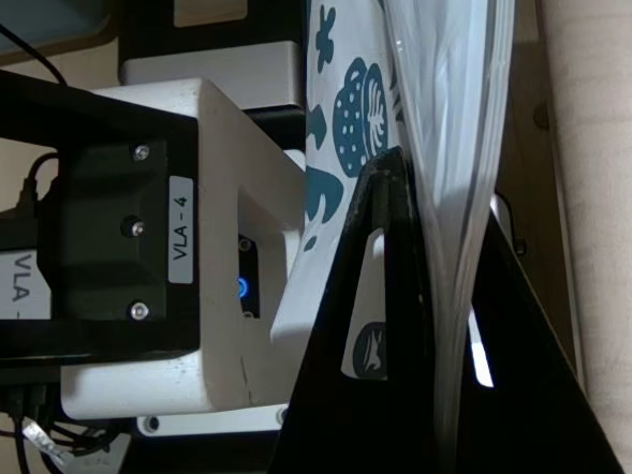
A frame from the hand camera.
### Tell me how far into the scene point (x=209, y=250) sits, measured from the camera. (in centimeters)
around 27cm

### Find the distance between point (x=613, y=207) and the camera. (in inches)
around 12in

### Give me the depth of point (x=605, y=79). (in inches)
around 13in

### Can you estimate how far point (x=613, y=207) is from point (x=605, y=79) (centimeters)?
around 6cm

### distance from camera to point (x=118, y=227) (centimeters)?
around 26cm

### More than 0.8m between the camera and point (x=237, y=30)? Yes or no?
no

